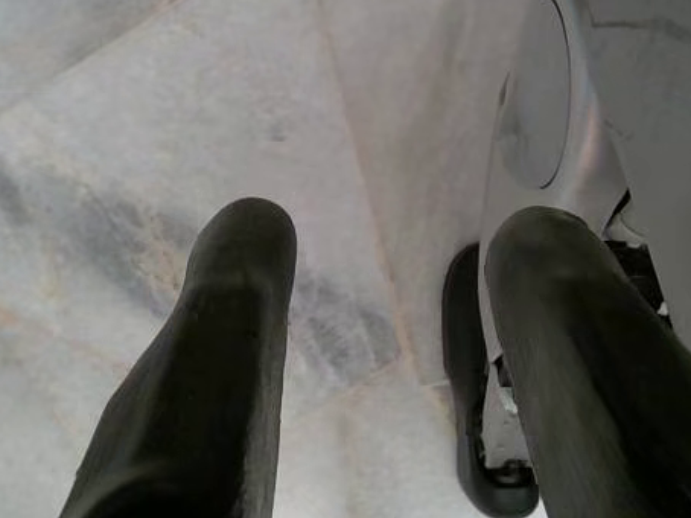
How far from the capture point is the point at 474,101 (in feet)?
1.587

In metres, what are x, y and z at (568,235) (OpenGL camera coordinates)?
(0.033, 0.004, -0.092)

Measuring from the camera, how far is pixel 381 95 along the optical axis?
0.486 metres

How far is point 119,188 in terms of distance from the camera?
1.641 feet

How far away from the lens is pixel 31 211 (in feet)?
1.654

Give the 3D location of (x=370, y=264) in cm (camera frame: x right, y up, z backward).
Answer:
(1.9, -0.4, -49.9)

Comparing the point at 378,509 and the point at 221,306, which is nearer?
the point at 221,306

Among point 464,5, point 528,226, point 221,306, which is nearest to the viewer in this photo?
point 221,306

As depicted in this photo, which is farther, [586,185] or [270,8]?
[270,8]

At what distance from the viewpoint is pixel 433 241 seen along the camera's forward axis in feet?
1.628

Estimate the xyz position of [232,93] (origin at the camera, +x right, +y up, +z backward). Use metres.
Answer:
(-0.091, 0.132, -0.489)

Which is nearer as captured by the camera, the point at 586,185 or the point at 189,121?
the point at 586,185

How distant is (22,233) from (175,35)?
204 mm

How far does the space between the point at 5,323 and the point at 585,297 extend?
535 mm

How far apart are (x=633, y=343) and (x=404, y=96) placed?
43.8 centimetres

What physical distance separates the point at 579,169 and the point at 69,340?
446 mm

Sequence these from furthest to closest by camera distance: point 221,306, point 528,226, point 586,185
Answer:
point 586,185, point 528,226, point 221,306

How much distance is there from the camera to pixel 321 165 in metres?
0.492

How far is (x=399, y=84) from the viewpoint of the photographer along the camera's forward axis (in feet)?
1.589

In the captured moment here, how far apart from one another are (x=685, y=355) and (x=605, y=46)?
0.120 metres

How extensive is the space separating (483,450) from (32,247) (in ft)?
1.297

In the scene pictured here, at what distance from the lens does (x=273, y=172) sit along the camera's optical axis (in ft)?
1.620

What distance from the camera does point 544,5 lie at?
20.8 centimetres
